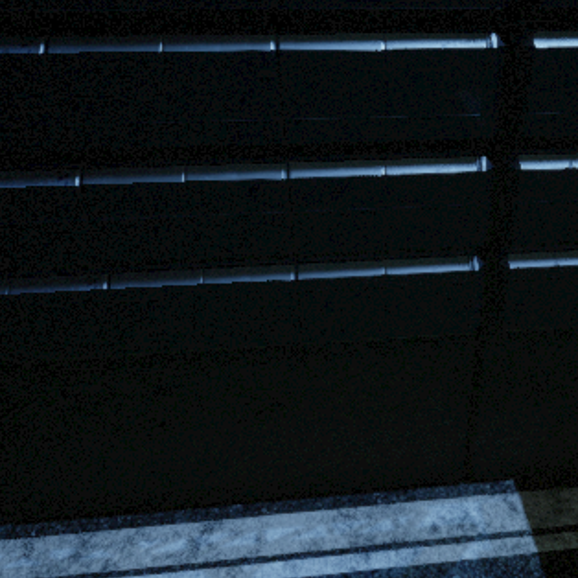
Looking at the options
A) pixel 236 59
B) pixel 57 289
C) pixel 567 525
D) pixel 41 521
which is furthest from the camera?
pixel 41 521

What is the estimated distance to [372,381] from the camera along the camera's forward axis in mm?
5910

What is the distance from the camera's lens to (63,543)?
6.90 m

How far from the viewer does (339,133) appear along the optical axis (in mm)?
4271

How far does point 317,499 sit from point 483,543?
1.84 meters

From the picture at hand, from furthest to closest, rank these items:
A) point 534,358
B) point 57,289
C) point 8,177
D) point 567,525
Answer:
point 567,525 → point 534,358 → point 57,289 → point 8,177

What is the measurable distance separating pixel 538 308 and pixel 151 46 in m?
3.79

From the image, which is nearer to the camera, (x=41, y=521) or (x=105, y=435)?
(x=105, y=435)

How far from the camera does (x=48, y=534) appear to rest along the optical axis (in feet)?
23.0

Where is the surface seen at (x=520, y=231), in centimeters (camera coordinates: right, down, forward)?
(193, -48, 464)

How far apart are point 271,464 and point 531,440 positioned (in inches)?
111

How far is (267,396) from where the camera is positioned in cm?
606

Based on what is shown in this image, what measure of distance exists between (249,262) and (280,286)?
341 millimetres

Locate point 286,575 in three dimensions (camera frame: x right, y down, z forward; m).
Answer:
(0.04, 2.76, 6.23)

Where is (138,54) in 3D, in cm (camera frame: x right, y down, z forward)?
(-98, -159, 406)

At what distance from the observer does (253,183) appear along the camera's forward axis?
14.9 feet

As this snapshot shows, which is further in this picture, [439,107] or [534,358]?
[534,358]

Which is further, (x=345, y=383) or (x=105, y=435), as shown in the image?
(x=105, y=435)

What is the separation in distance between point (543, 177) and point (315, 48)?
2041 millimetres

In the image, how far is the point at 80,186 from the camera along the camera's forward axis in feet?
15.3

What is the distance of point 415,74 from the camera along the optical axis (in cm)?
398

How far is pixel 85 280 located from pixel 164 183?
3.81ft

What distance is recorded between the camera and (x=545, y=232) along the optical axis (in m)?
4.64
